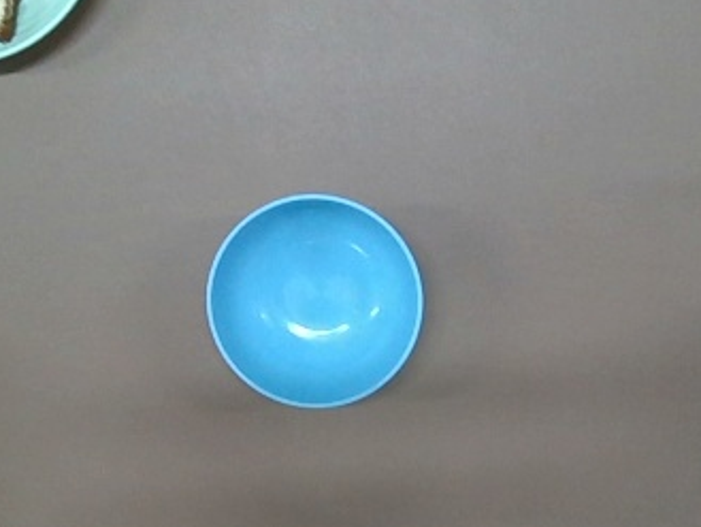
Along the camera's viewing axis, the spot at pixel (670, 496) is 574 mm out.
From where the picture was taken, the spot at pixel (636, 429) is about 570 mm away.
The camera is separated from the spot at pixel (450, 60) by 552 mm.
As the crow flies, the spot at pixel (416, 220) to the spot at pixel (60, 246) is 242 mm.
The depth of the spot at pixel (60, 246) is 568 mm.
The estimated distance from the spot at pixel (282, 33) to the spot at pixel (450, 60) is 110 mm.
The depth of the spot at pixel (282, 33) is 553 mm.
